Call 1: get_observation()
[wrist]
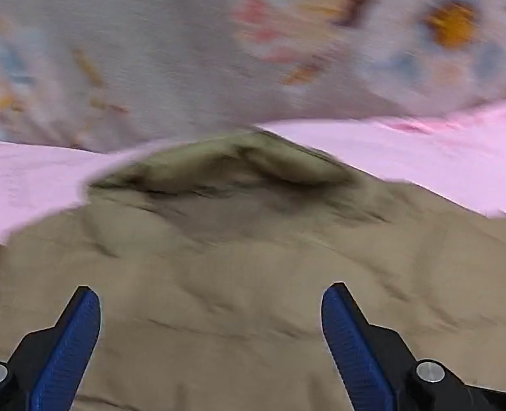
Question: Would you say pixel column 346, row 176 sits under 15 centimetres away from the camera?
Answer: no

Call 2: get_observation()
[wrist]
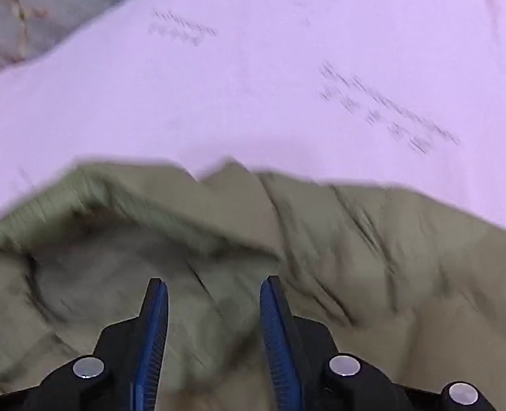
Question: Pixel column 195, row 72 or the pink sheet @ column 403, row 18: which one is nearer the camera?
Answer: the pink sheet @ column 403, row 18

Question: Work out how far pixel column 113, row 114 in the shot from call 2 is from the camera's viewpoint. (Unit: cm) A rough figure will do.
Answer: 35 centimetres

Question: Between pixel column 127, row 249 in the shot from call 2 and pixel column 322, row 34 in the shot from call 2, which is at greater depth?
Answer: pixel column 322, row 34 in the shot from call 2

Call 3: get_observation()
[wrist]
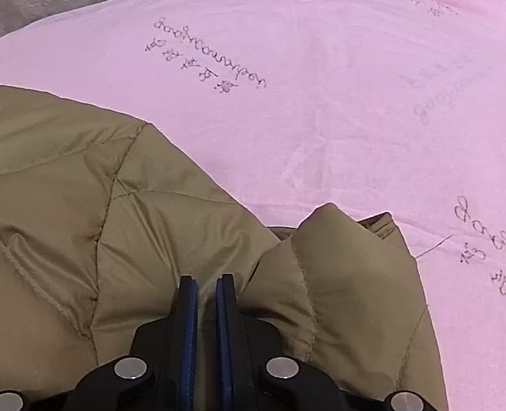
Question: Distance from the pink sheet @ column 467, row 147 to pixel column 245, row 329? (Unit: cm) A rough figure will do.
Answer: 16 centimetres

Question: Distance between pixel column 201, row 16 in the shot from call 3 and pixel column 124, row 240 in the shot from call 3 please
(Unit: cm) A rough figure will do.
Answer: 22 centimetres

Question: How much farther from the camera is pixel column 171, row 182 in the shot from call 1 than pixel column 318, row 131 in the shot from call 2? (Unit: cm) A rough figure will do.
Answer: 15 centimetres

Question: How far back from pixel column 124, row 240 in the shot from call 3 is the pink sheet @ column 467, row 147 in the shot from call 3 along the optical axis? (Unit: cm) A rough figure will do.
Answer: 7 centimetres

